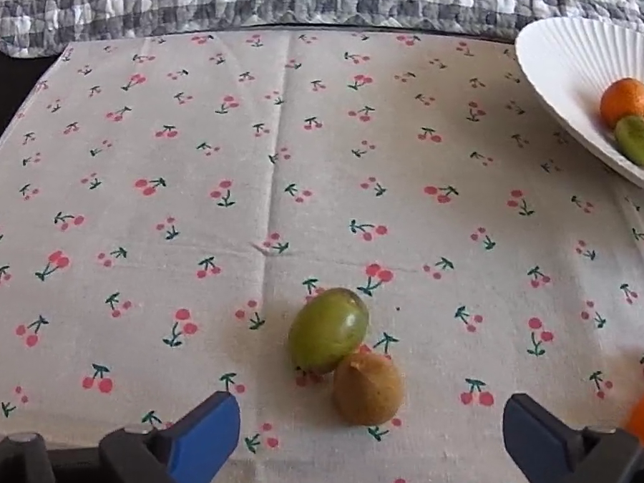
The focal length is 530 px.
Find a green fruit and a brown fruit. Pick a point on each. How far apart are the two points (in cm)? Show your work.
Green fruit: pixel (330, 325), depth ≈ 19.7 cm
Brown fruit: pixel (366, 381), depth ≈ 18.5 cm
Difference in the image plane ≈ 2.3 cm
Depth difference = 19.7 - 18.5 = 1.2 cm
Straight-line distance = √(difference in the image plane² + depth difference²) = √(2.3² + 1.2²) = 2.6 cm
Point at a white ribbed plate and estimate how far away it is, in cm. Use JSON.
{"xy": [568, 57], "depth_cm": 33.5}
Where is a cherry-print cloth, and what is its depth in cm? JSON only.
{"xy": [131, 255], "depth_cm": 23.3}
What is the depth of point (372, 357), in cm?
19.2
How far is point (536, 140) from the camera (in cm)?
31.0
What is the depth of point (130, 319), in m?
0.21
